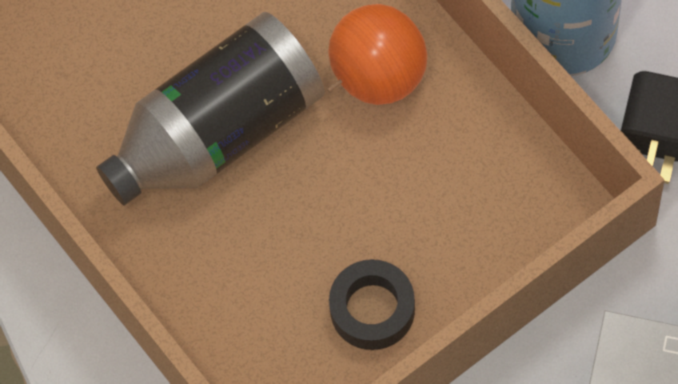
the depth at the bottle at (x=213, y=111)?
161 centimeters
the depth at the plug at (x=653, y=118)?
163 centimeters
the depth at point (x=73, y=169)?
166 centimeters
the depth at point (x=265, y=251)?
164 centimeters
